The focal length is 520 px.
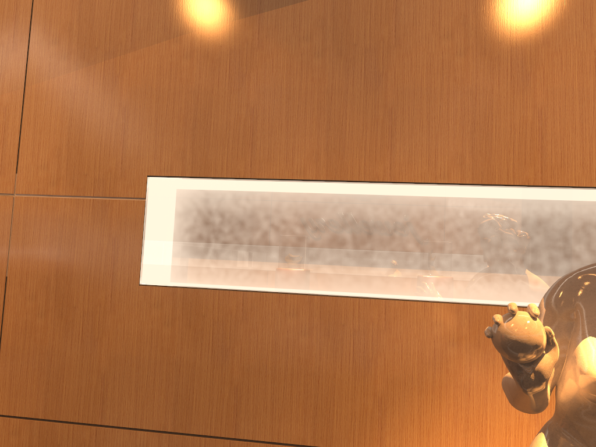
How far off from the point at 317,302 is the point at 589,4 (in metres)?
1.38

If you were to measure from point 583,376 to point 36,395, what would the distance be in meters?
1.81

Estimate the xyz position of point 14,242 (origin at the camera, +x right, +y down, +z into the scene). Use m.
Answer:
(-1.09, 0.07, 1.98)

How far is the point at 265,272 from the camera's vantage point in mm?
1840

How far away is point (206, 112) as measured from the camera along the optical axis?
6.30ft

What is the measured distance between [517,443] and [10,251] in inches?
76.3

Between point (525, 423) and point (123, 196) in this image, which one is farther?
point (123, 196)

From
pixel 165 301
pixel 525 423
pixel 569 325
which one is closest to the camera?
pixel 569 325

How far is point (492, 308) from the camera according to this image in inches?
67.6

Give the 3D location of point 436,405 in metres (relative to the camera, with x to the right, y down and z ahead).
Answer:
(0.46, 0.60, 1.71)

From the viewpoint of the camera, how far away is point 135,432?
1850 mm

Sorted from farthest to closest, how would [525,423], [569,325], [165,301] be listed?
[165,301], [525,423], [569,325]

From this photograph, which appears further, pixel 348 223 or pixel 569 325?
pixel 348 223

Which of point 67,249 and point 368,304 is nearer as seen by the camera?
point 368,304

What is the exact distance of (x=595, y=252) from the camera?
1691mm

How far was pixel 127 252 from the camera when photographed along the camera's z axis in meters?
1.92

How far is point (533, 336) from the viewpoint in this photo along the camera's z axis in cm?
89

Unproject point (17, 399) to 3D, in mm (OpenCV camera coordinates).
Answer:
(-1044, 656, 1924)

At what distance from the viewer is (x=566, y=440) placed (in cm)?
113

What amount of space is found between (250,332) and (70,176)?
915 millimetres

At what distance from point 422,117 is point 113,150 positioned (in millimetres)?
1153

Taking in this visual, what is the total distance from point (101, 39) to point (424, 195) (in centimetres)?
137

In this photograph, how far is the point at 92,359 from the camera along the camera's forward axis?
190 centimetres
